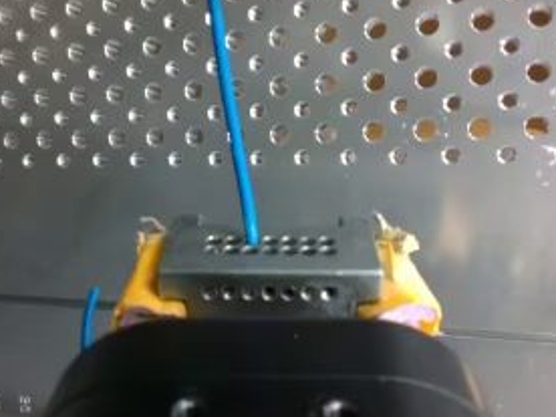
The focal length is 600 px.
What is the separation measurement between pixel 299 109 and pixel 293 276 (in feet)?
0.545

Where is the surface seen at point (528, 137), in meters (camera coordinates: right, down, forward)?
(0.101, -0.028, 0.248)

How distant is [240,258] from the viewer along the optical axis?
11.8 cm

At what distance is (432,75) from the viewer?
0.255 m

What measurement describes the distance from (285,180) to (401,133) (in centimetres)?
5.6

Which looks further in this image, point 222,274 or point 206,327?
point 222,274

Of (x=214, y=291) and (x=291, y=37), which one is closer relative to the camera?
(x=214, y=291)

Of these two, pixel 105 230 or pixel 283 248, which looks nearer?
pixel 283 248

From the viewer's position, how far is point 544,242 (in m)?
0.249

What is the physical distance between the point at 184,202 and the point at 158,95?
5.1 centimetres

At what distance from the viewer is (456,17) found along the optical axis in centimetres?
24.6

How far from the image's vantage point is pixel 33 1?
0.972 feet

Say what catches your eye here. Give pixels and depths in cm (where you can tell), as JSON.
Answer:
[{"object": "perforated table", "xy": [468, 63], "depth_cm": 24.9}, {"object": "grey connector", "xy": [266, 260], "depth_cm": 11.7}, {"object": "blue cable", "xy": [228, 93]}]

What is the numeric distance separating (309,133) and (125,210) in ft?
0.312

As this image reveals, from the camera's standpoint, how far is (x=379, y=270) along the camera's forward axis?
0.115 metres

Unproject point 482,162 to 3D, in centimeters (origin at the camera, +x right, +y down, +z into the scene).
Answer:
(8.5, -1.9, 25.5)

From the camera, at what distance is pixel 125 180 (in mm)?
289

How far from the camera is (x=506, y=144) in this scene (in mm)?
251
